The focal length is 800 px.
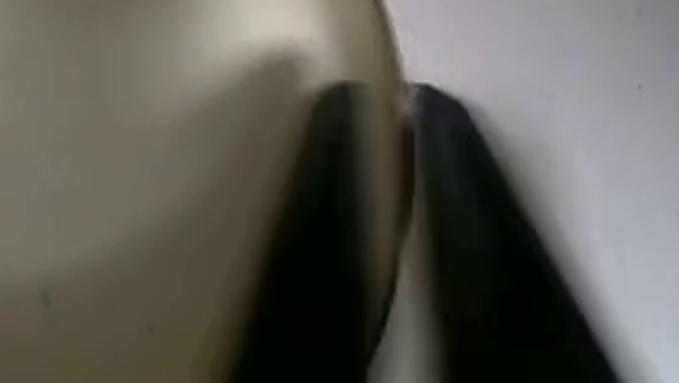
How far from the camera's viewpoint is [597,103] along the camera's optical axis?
0.17m

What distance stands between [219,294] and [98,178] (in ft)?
0.12

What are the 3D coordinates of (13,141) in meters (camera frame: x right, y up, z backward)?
(-0.072, 0.011, -0.174)

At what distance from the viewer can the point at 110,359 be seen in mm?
168

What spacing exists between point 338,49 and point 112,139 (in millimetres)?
55

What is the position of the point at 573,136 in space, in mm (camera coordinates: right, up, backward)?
(50, 12, -171)

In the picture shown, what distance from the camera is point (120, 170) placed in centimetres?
17.1

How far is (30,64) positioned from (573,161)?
12.0 cm

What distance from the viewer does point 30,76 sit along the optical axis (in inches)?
6.82

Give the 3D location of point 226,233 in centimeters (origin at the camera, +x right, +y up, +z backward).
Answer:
(-2.3, -0.8, -16.5)

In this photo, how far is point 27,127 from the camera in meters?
0.17

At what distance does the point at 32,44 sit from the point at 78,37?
0.036 feet

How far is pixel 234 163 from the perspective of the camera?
16.6cm

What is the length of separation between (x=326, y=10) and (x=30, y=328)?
0.09 m

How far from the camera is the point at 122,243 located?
171 millimetres

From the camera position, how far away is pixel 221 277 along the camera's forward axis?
0.540ft

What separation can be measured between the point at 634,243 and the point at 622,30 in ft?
0.15

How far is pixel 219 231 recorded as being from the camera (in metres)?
0.17
